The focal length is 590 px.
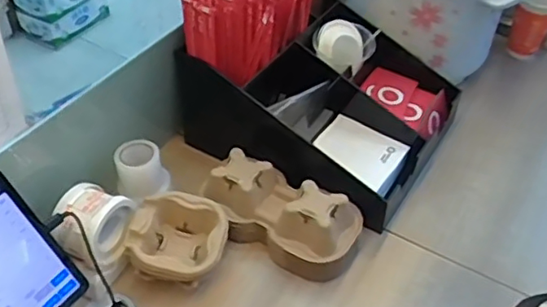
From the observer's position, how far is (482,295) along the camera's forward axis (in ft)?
2.287

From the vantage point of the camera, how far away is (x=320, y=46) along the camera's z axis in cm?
87.2

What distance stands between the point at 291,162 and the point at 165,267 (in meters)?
0.236

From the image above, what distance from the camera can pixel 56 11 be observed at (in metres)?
2.534

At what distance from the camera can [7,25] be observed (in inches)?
101.06

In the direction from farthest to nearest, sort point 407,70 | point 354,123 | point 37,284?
point 407,70, point 354,123, point 37,284

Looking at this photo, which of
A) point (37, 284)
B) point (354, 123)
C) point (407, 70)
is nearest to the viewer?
point (37, 284)

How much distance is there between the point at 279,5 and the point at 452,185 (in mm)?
344

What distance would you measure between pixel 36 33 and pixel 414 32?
2.119 metres

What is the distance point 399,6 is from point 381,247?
1.187 ft

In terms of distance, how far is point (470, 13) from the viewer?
0.878m

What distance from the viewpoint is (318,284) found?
717mm

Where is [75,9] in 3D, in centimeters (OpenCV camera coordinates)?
(-87.6, -63.6, 260.3)

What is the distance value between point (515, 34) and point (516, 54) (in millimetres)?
41

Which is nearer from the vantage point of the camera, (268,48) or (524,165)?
(268,48)

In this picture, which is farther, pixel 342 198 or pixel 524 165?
pixel 524 165

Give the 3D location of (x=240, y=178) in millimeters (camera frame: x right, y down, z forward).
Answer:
(-42, 32, 743)

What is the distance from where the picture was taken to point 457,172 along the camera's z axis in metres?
0.844

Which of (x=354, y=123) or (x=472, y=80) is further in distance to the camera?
(x=472, y=80)

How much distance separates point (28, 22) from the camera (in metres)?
2.544

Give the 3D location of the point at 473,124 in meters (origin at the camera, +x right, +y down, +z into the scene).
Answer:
(0.304, -0.044, 0.901)

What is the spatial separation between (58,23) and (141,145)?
208.0 cm

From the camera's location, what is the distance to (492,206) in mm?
824
